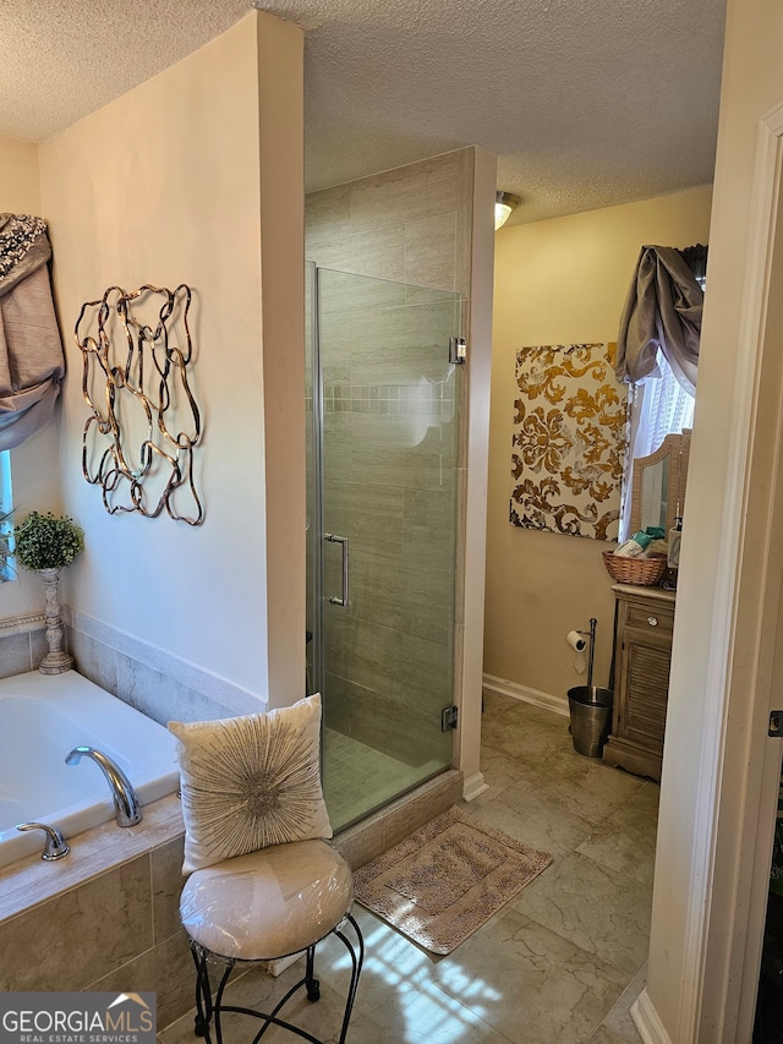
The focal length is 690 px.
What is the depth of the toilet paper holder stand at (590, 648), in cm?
348.0
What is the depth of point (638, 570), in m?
2.982
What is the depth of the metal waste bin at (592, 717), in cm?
323.4
